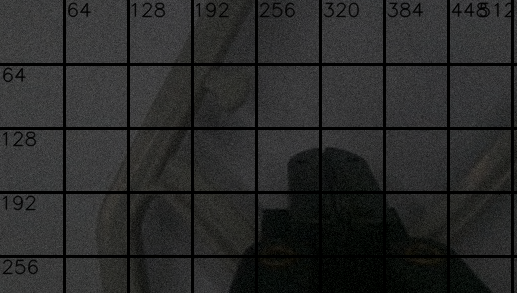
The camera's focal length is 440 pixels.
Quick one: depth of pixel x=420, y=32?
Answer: 119 mm
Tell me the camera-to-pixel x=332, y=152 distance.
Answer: 97 mm
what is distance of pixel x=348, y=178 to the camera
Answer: 84 mm
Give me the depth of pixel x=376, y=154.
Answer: 112 mm
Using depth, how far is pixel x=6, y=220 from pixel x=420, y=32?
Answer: 128 mm
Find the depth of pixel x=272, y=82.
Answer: 123 mm
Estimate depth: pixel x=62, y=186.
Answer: 126 mm
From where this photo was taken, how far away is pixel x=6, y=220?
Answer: 126 mm
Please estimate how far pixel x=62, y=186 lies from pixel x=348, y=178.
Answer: 84 mm
